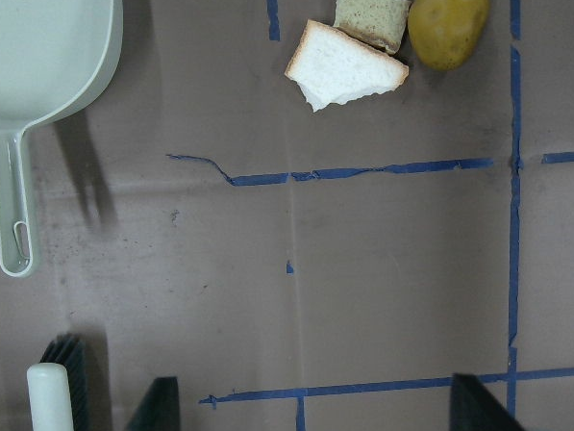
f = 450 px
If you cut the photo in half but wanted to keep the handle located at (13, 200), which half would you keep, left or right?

Left

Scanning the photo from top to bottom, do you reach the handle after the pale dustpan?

Yes

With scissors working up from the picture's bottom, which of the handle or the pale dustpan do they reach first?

The handle

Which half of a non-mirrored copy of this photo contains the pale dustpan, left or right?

Left

